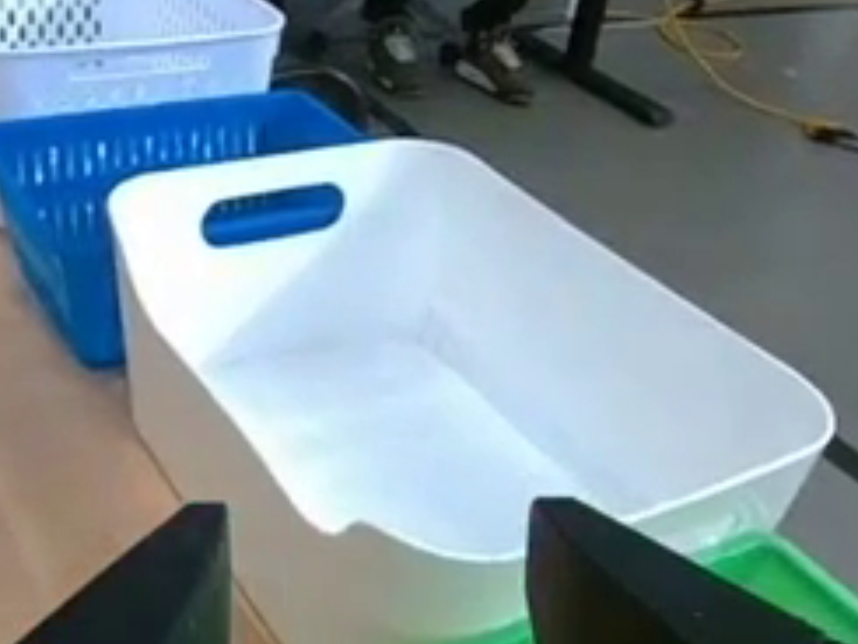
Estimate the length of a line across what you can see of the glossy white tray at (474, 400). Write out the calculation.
True size ≈ 16.4 cm
Edges: (159, 460), (662, 287)
Size in the image = √((662 - 159)² + (460 - 287)²) = 532 px
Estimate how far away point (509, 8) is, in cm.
327.3
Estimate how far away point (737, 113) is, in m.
3.207
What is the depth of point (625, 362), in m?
0.356
